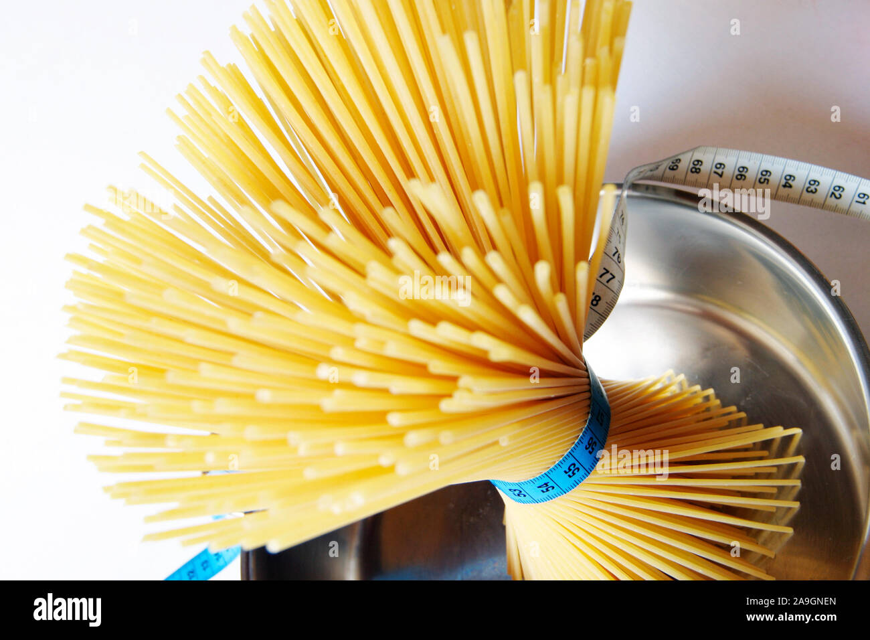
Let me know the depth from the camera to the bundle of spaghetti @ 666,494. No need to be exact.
42 centimetres
